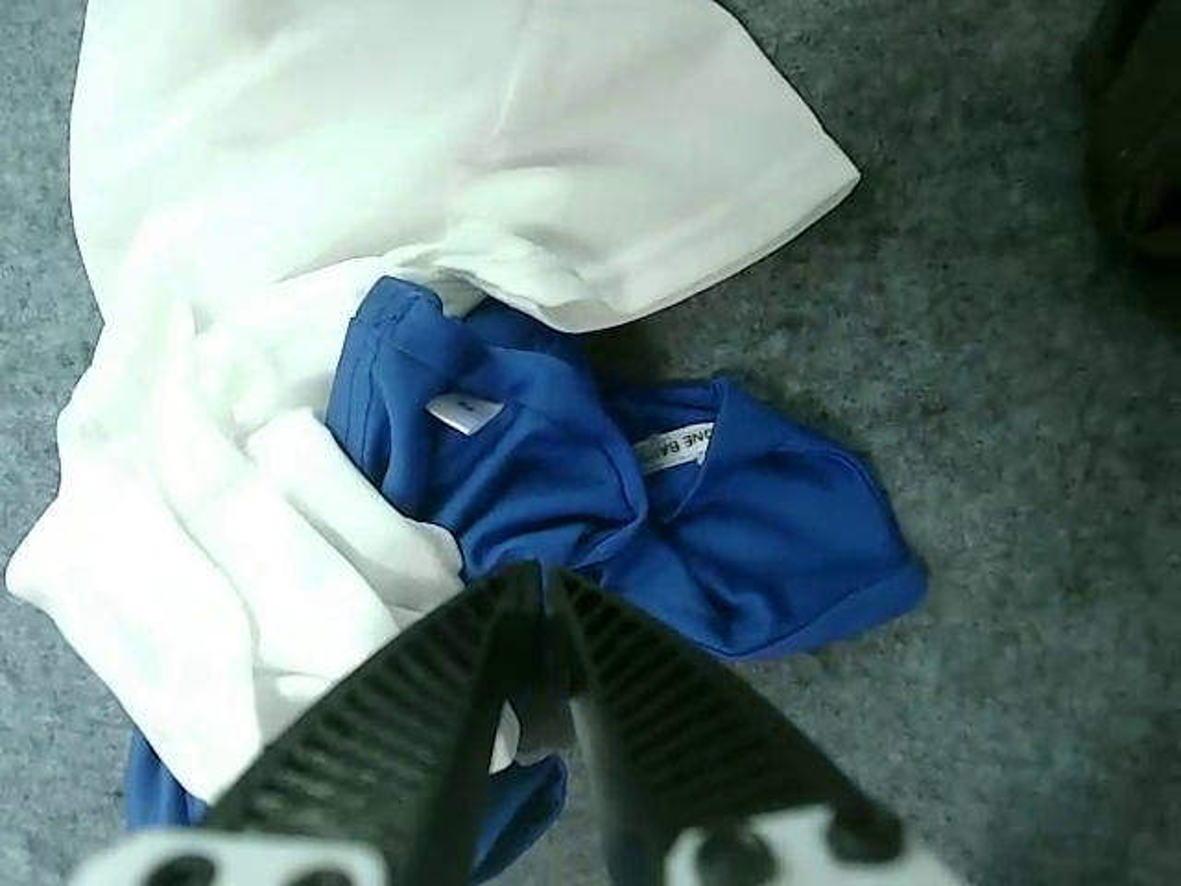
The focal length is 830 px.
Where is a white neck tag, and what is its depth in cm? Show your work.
Position in the image: (465, 414)
Edge pixels: (427, 405), (491, 420)
Size in pixels = √((491 - 427)² + (420 - 405)²) = 66 px
Real size ≈ 1.6 cm
Distance from the camera = focal length × real size / size in pixels = 830 × 1.6 / 66 = 20.1 cm
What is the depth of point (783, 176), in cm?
22.1
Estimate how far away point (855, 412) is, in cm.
23.8
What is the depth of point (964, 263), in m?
0.227
